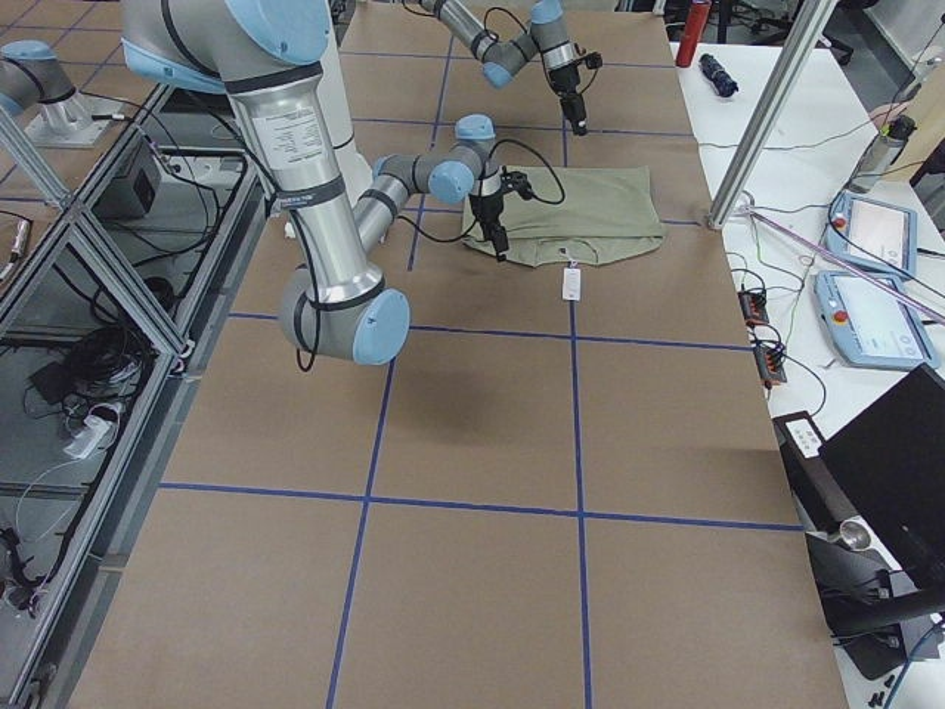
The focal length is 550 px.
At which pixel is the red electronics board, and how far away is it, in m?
(752, 303), 1.375 m
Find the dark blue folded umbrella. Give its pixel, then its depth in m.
(712, 68), 2.043 m
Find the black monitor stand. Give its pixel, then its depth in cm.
(866, 604), 97.3 cm
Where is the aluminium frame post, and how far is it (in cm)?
(809, 27), 102.3 cm
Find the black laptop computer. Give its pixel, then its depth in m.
(882, 464), 0.883 m
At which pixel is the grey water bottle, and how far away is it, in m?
(894, 135), 1.551 m
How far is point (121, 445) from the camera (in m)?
1.855
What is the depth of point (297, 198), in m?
0.701
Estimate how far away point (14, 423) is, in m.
1.902
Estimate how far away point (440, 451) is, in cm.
107.7
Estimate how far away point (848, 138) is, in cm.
185.3
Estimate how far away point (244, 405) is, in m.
1.133
